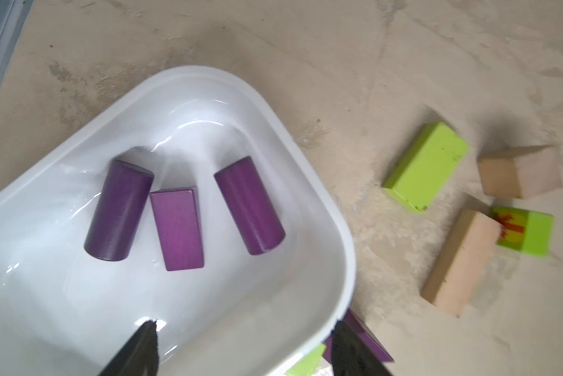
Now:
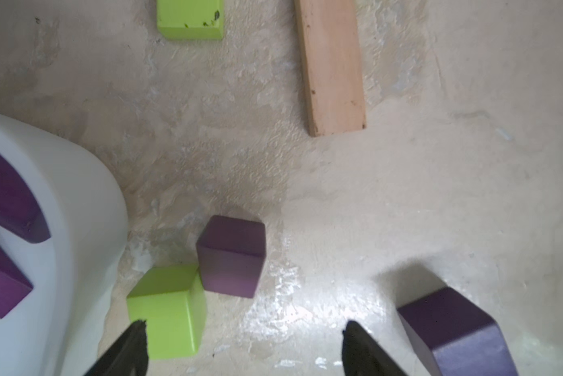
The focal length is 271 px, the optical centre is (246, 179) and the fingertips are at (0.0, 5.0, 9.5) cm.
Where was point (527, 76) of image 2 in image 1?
[537, 342]
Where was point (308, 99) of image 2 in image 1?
[435, 279]
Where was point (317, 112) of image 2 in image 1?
[440, 292]
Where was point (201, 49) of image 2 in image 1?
[395, 207]
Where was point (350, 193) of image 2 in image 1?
[420, 340]
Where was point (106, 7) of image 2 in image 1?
[360, 145]
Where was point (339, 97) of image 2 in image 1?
[456, 293]
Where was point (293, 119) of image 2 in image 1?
[417, 280]
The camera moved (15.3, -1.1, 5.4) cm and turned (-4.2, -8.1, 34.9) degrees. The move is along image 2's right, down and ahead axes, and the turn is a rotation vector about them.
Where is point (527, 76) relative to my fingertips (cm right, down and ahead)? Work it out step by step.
In image 1: (537, 342)
Lens distortion: small
Corrected for the turn = (537, 342) rotated by (4.2, 8.1, -34.9) degrees = (675, 106)
Shift in x = 675 - 527 = 148 px
Pixels from centre = 675 - 246 = 429 px
Depth = (focal length * move right - pixels from centre * move ahead) / shift = (271 * 15.3 - 429 * 5.4) / 148 = (4146.3 - 2316.6) / 148 = 1829.7 / 148 = 12.4 cm
Right of the camera ≈ 13.0 cm
Down from the camera ≈ -4.4 cm
From the fingertips = (right, down, depth) - fingertips = (13.0, -4.4, 12.4) - (0.0, 5.0, 9.5) = (13.0, -9.4, 2.9) cm
Would the fingertips close on that exact spot? no
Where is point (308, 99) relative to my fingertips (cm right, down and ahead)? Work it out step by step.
In image 1: (435, 279)
Lens distortion: small
Corrected for the turn = (435, 279) rotated by (4.2, 8.1, -34.9) degrees = (516, 117)
Shift in x = 516 - 308 = 208 px
Pixels from centre = 516 - 246 = 270 px
Depth = (focal length * move right - pixels from centre * move ahead) / shift = (271 * 15.3 - 270 * 5.4) / 208 = (4146.3 - 1458) / 208 = 2688.3 / 208 = 12.9 cm
Right of the camera ≈ 2.9 cm
Down from the camera ≈ -3.6 cm
From the fingertips = (right, down, depth) - fingertips = (2.9, -3.6, 12.9) - (0.0, 5.0, 9.5) = (2.9, -8.6, 3.4) cm
Would the fingertips close on that exact spot? no
